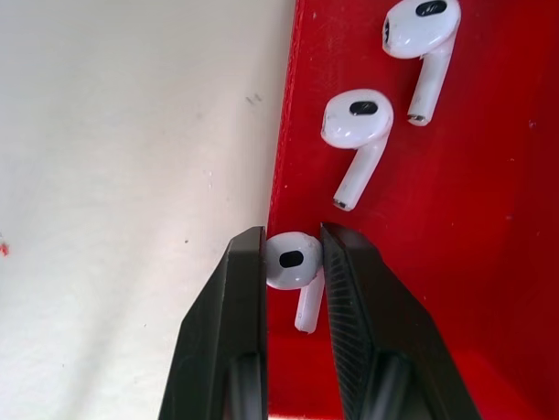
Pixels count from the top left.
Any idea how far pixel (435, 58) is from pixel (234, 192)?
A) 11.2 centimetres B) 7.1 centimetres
B) 7.1 centimetres
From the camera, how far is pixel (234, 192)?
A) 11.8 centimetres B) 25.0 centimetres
A) 11.8 centimetres
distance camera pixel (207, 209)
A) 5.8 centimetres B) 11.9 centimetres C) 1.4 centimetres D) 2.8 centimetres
B) 11.9 centimetres
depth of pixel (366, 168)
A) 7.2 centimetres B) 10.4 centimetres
B) 10.4 centimetres
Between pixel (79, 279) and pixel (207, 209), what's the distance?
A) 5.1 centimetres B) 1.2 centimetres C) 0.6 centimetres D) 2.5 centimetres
A) 5.1 centimetres
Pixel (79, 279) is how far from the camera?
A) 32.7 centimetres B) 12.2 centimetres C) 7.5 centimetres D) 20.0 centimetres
B) 12.2 centimetres
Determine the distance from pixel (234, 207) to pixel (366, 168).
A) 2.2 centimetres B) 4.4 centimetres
B) 4.4 centimetres
